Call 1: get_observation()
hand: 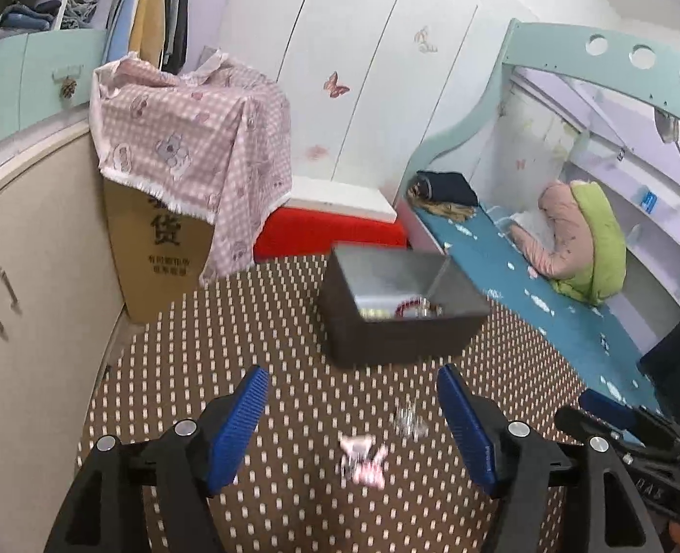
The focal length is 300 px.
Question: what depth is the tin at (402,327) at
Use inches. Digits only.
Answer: 9.0

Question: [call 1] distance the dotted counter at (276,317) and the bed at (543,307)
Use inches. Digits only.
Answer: 46.0

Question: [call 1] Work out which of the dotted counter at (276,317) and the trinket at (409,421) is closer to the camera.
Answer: trinket

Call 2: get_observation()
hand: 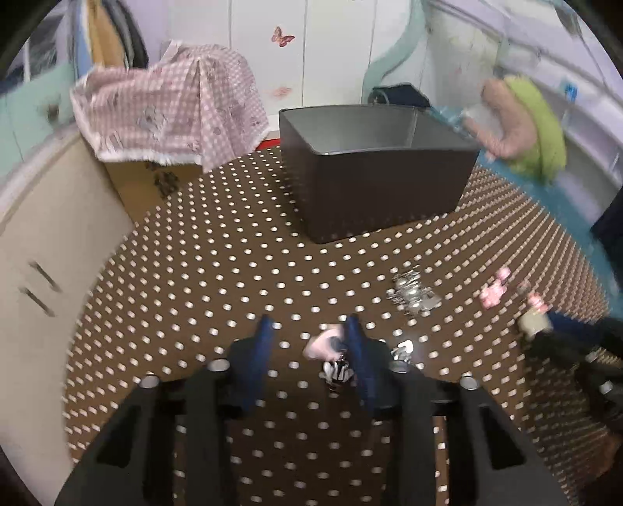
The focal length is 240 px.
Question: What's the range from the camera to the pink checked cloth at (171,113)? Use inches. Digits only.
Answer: 18.6

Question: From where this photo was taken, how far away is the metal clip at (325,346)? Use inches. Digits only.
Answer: 4.6

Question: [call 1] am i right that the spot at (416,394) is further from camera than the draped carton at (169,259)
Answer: no

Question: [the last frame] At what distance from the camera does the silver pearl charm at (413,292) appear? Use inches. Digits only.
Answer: 5.3

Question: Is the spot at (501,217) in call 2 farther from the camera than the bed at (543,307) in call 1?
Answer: no

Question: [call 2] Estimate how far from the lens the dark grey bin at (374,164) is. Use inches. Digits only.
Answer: 5.0

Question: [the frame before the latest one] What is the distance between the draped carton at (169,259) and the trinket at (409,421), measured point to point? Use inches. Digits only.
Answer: 34.9

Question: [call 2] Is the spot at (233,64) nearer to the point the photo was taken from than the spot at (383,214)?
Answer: no

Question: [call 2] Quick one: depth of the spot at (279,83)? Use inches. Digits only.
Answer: 43.3

